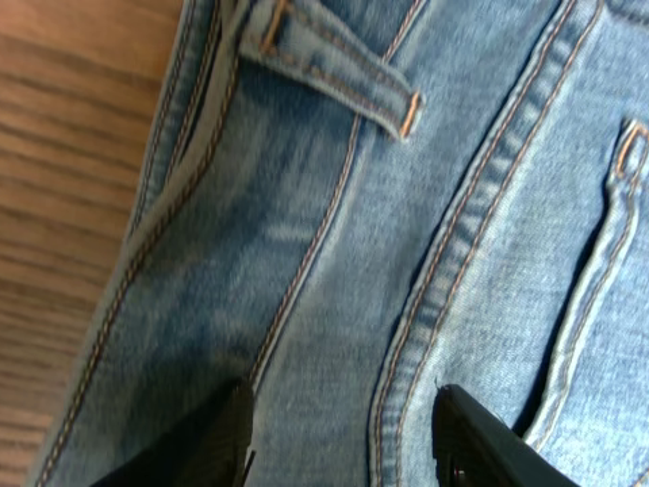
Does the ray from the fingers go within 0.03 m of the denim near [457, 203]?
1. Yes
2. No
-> 2
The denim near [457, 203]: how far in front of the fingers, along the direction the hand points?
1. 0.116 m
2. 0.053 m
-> 2
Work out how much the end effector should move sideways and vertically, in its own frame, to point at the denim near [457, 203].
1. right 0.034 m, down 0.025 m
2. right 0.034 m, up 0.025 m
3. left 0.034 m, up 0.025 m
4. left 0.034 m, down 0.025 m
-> 2
